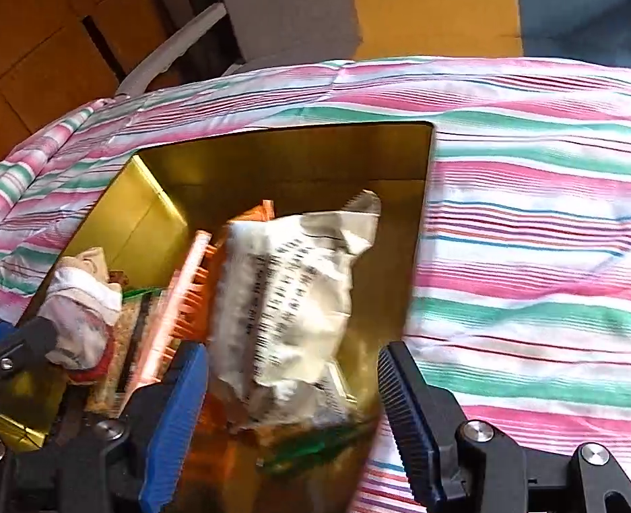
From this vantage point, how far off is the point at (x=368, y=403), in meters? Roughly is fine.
~0.20m

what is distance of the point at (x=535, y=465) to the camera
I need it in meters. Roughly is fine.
~0.07m

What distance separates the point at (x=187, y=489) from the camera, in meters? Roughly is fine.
~0.20m

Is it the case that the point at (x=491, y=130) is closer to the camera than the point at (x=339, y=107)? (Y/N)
Y

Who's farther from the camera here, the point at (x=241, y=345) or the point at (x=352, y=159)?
The point at (x=352, y=159)

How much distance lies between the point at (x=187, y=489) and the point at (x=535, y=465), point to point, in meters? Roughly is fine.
~0.19m

